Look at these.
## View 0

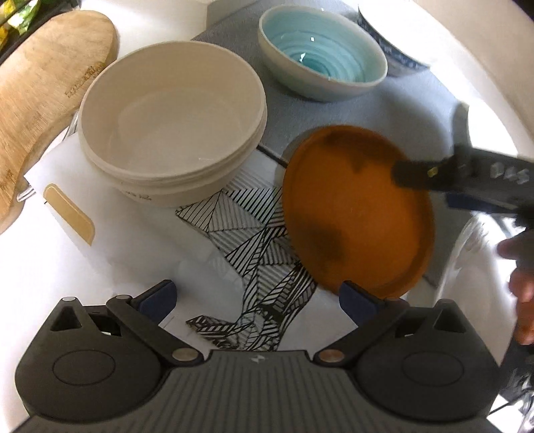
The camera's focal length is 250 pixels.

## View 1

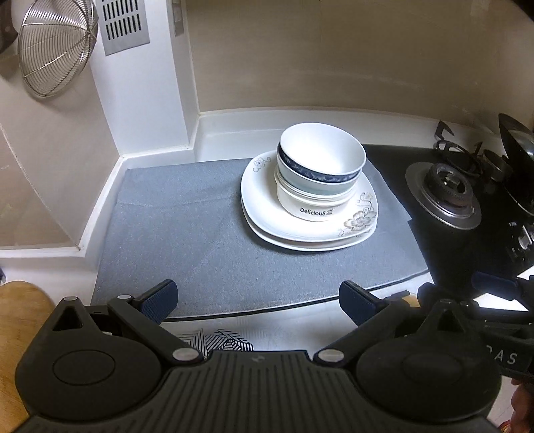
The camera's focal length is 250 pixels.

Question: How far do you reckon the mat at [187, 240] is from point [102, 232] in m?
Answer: 0.144 m or so.

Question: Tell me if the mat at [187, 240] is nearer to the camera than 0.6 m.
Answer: Yes

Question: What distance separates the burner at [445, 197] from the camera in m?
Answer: 0.375 m from the camera.

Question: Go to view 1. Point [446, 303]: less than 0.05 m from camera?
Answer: No

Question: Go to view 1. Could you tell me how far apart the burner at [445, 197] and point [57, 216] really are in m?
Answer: My estimate is 0.646 m.

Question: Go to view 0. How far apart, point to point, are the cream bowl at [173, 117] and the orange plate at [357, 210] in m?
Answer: I get 0.147 m.

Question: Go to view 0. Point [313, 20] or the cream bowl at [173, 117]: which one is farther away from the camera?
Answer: Point [313, 20] is more distant.

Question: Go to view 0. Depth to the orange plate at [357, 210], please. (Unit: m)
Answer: 0.171 m, roughly.

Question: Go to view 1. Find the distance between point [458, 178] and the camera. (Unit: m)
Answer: It's roughly 0.392 m from the lens.

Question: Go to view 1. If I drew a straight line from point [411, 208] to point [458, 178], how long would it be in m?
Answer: Straight line: 0.166 m.

